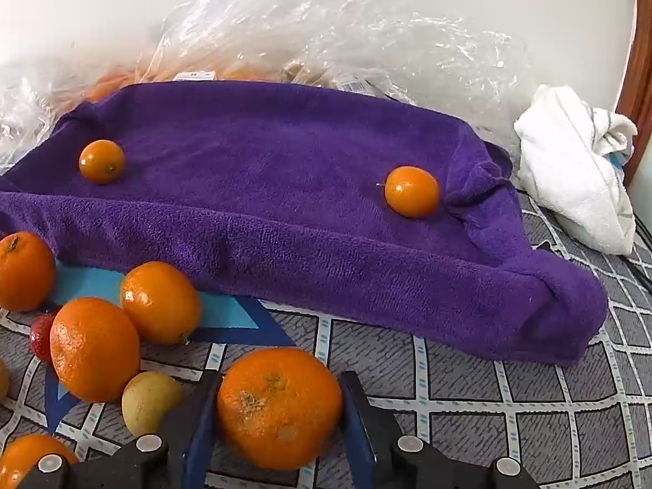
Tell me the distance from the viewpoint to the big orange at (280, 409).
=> 9.2 centimetres
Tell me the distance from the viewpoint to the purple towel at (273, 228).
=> 12.9 centimetres
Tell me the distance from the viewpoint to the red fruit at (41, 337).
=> 11.4 centimetres
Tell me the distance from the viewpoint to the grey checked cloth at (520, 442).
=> 10.5 centimetres
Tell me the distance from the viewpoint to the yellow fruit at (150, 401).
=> 10.1 centimetres
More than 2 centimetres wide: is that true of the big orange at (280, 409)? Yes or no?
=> yes
